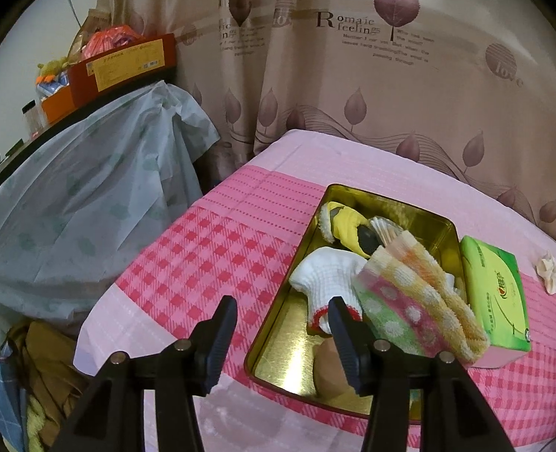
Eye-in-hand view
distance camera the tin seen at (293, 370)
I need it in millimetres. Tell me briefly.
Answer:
Somewhere near 165 millimeters.
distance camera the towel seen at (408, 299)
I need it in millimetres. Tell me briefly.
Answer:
Somewhere near 137 millimeters.
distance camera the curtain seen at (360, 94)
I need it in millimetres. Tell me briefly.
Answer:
Somewhere near 418 millimeters.
